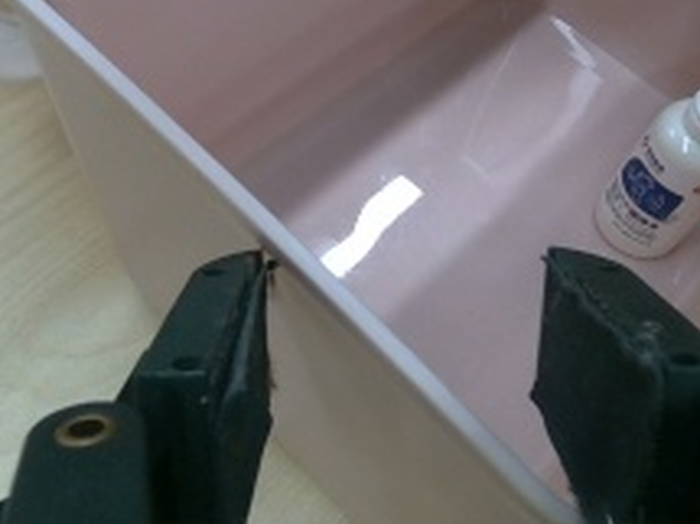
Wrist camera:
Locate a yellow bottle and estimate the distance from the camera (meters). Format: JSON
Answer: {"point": null, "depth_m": null}
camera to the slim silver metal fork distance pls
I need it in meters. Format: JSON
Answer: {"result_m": null}
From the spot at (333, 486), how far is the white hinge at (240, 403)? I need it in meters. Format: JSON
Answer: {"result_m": null}
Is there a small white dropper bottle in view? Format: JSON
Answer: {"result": true}
